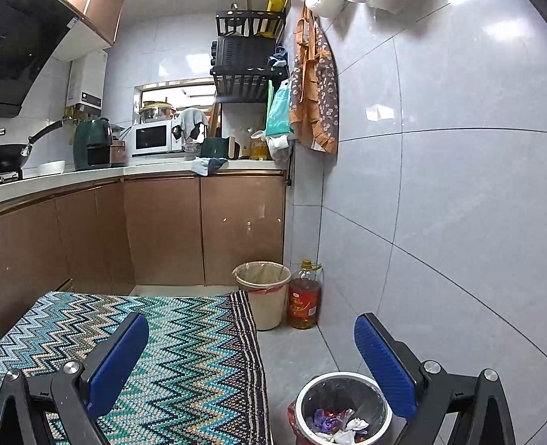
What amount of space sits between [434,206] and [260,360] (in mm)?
473

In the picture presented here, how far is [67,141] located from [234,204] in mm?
1316

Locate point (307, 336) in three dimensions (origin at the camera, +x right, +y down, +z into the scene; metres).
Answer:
(0.178, 0.551, 1.115)

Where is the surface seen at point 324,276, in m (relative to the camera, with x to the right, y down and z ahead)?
(0.247, 0.252, 1.141)

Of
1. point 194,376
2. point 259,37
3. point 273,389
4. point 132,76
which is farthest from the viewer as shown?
point 132,76

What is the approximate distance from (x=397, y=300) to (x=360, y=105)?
63.0cm

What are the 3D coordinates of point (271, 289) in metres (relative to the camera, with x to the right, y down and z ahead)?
(-0.009, 0.292, 1.060)

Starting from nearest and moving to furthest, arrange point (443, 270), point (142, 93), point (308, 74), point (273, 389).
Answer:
point (443, 270), point (273, 389), point (308, 74), point (142, 93)

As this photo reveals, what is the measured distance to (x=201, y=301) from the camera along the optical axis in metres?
0.54

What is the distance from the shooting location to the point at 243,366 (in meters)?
0.35

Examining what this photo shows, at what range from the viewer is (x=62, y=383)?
1.69 inches

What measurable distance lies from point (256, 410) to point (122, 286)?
1169 mm

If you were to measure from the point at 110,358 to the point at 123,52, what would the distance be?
2.31 m

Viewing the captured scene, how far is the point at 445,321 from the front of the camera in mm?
395

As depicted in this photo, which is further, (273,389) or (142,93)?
(142,93)

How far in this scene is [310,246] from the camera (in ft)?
4.05

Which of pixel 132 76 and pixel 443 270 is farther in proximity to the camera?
pixel 132 76

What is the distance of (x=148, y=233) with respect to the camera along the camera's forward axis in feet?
4.13

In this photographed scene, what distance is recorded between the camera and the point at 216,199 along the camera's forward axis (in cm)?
127.9

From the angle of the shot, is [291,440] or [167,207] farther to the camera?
[167,207]

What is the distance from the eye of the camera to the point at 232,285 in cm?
140.6

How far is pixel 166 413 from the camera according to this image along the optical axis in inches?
9.51

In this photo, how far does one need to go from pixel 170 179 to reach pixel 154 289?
65.5 cm
